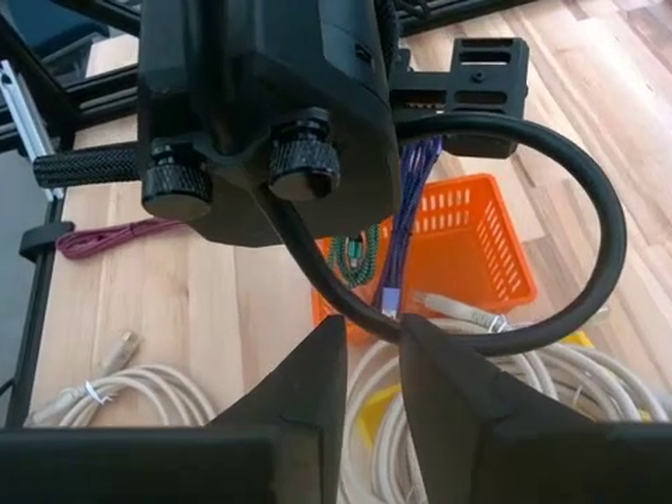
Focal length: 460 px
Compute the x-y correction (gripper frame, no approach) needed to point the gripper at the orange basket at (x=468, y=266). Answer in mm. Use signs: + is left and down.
[-103, 86]
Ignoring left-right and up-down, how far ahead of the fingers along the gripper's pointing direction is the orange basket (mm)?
256
